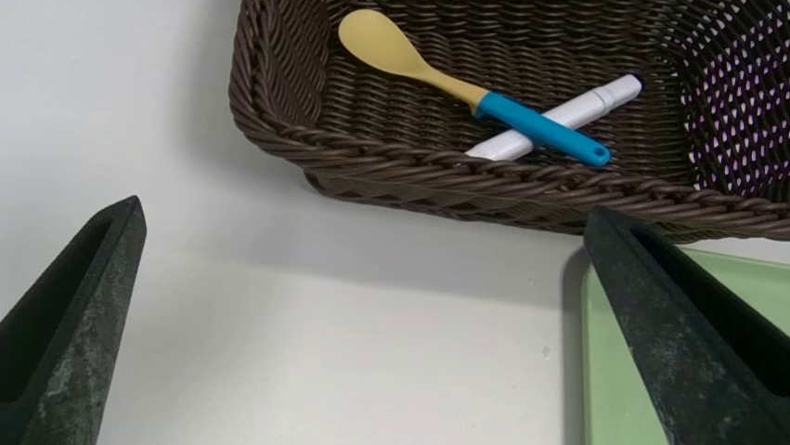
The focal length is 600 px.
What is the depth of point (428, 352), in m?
0.31
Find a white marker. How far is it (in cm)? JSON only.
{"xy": [573, 114], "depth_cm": 34.9}
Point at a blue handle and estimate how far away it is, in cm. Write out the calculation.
Location: (498, 107)
Edges: (480, 101), (609, 159)
Apparent span = √((609 − 480)² + (159 − 101)²) = 141 px
Physical span ≈ 7.7 cm
Depth = focal length × physical span / apparent span = 600 × 7.7 / 141 = 32.8 cm
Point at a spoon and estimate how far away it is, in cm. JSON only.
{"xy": [375, 40], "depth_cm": 37.2}
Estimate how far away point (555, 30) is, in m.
0.39
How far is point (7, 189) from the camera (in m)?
0.35
